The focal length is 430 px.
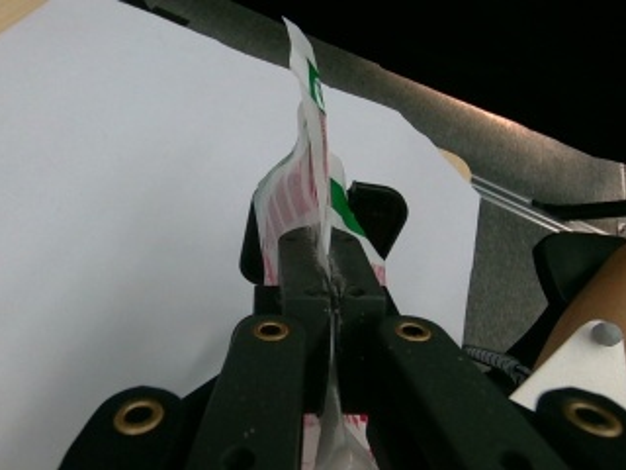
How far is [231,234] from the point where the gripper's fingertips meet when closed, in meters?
0.24

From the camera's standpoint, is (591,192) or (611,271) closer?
(611,271)

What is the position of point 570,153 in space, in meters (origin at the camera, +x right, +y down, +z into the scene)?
(0.898, -0.285, 1.563)

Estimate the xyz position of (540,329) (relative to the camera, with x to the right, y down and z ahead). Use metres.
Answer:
(0.270, 0.113, 0.528)

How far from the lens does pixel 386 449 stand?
7.3 cm

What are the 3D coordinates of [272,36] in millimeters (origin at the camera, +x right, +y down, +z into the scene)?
(-144, -698, 1482)

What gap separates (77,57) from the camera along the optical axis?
40.3 cm

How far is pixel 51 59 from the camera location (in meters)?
0.39

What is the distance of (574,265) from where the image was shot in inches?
16.07

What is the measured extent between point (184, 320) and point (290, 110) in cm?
24.4

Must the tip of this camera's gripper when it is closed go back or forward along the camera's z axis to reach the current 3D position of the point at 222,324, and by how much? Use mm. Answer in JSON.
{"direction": "forward", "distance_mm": 192}

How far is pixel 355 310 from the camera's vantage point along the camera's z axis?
83 millimetres

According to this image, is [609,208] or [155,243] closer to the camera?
[155,243]

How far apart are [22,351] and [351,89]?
135.9 centimetres

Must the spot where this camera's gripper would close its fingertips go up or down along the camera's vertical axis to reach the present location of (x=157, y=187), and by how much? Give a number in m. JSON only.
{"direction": "up", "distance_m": 0.048}

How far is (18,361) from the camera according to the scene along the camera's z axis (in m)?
0.26

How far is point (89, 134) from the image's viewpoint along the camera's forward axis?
1.186ft

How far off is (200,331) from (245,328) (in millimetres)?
243

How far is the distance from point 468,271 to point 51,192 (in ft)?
1.17

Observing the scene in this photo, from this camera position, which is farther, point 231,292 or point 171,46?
point 171,46

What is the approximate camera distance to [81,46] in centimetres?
41.2

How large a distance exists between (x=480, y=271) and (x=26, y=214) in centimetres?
112.0

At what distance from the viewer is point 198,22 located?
1.43 metres

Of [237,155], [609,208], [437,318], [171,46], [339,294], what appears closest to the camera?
[339,294]

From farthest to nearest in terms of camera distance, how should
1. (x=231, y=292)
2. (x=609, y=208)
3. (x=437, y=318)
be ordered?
1. (x=609, y=208)
2. (x=437, y=318)
3. (x=231, y=292)

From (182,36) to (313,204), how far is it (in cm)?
43.2

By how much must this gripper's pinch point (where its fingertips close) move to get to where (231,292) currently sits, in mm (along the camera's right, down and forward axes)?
(-62, 36, 206)
